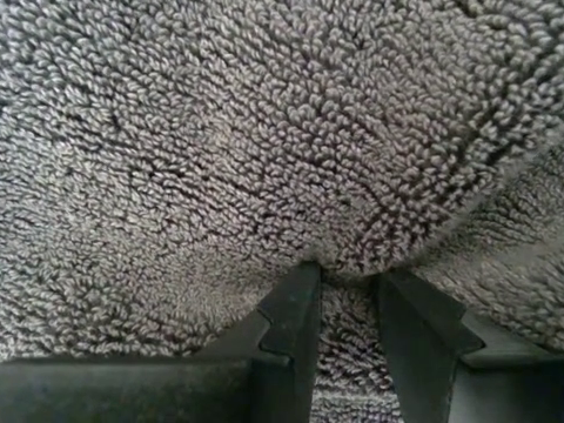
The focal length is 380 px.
**Question:** Which is nearer to the camera, would you say: point (213, 236) or point (521, 19)?
**Answer:** point (521, 19)

**Question:** Find out if point (29, 275) is farther than 8 cm from the camera
Reply YES or NO.
**Answer:** YES

**Question:** I'm trying to tell which is farther from the camera, point (482, 154) or point (464, 340).
**Answer:** point (482, 154)

**Question:** Depth of point (336, 140) from the viewer?
**Answer:** about 9 cm

